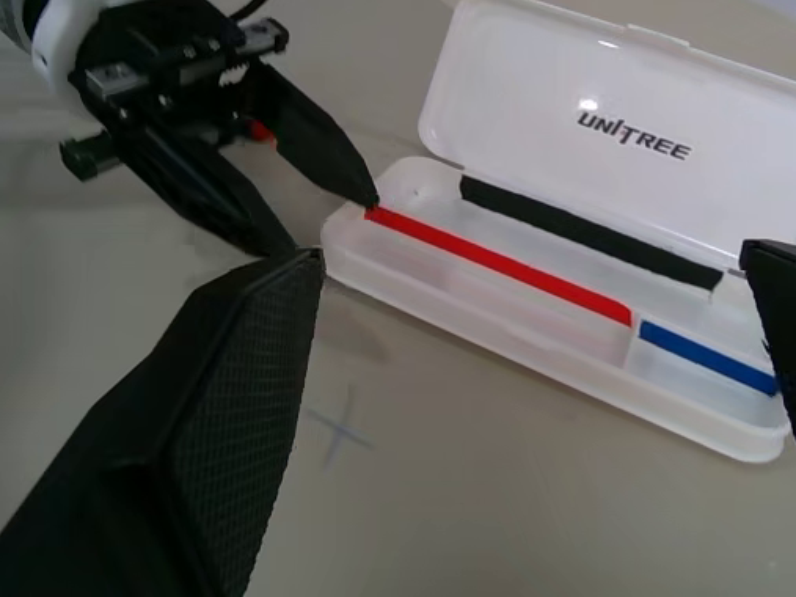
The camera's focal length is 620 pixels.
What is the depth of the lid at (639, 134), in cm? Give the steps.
True size ≈ 9.5 cm
Edges: (608, 224), (673, 39)
Apparent size = √((673 − 608)² + (224 − 39)²) = 196 px
Depth = focal length × true size ÷ apparent size = 620 × 9.5 ÷ 196 = 30.1 cm
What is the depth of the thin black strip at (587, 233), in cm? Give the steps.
True size ≈ 13.8 cm
Edges: (461, 185), (717, 283)
Apparent size = √((717 − 461)² + (283 − 185)²) = 274 px
Depth = focal length × true size ÷ apparent size = 620 × 13.8 ÷ 274 = 31.2 cm
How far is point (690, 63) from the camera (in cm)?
29.6
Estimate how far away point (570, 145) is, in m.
0.313
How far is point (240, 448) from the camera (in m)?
0.069
